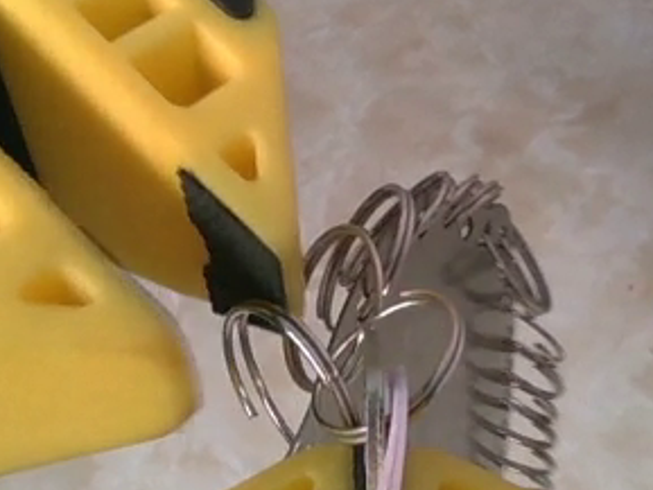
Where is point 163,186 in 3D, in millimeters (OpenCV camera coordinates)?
(-19, -7, 105)

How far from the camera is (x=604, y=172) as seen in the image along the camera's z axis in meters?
0.472

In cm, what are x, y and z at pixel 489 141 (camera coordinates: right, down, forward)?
(9.5, -6.1, 51.3)

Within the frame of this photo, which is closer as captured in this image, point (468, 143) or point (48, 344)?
point (48, 344)

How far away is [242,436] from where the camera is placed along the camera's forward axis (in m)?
0.450

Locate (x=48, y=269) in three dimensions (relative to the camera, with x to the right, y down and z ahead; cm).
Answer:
(-2.7, 0.2, 8.9)

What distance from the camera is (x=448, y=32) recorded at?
0.581 metres

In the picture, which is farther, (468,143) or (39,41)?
(468,143)

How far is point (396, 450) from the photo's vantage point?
83 millimetres

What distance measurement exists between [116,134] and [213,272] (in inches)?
0.80

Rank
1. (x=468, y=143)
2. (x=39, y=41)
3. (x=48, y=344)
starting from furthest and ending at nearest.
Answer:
(x=468, y=143)
(x=39, y=41)
(x=48, y=344)

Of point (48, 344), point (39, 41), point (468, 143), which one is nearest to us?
point (48, 344)

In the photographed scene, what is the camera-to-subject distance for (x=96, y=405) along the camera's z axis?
0.305 feet

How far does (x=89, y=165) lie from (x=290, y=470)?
0.175 ft

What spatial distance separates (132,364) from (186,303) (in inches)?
16.84

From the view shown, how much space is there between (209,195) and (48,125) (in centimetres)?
3.5

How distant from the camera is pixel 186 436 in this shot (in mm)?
461

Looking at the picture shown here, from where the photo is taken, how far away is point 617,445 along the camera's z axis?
385 millimetres

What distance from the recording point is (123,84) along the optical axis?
10.3cm

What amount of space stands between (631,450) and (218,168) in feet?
1.084

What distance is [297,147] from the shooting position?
0.561 metres
